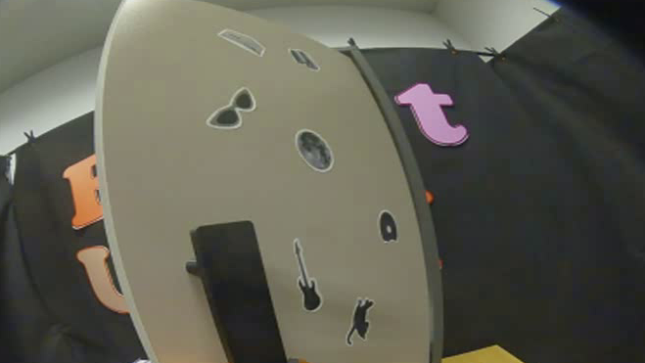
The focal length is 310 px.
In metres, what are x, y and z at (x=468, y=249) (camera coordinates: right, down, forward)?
(0.540, 0.200, 0.903)

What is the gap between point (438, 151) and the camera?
0.955 m

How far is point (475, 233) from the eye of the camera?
91.2 cm

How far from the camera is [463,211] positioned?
926 millimetres

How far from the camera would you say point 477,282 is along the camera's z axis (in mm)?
883

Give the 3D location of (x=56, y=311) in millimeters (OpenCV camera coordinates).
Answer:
(-884, 422, 607)

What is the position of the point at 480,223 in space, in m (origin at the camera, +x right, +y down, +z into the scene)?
(0.594, 0.111, 0.918)

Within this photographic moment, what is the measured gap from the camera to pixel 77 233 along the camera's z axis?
0.698 meters

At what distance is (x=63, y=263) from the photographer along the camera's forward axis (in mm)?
660

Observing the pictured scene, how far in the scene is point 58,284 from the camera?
63.6 cm

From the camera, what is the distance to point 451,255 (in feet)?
2.943

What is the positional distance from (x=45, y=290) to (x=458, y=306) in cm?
147.9

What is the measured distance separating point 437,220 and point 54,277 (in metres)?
1.323

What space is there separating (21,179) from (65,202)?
29.7cm

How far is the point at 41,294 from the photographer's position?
1.971ft
